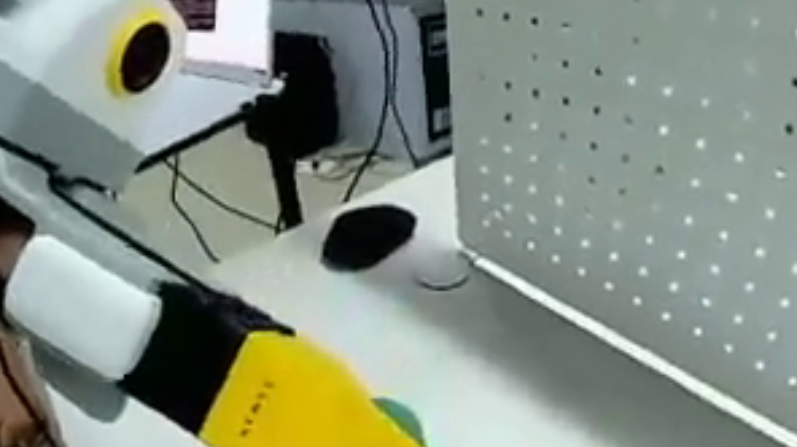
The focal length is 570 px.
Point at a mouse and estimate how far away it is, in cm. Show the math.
Pixel: (367, 235)
Opposite edges: (327, 238), (407, 238)
Size in pixels = 407 - 327 = 80 px
Actual size ≈ 8.0 cm
Depth = focal length * actual size / size in pixels = 570 * 8.0 / 80 = 57.0 cm
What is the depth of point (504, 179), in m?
0.45
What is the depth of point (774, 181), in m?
0.26
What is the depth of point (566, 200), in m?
0.40
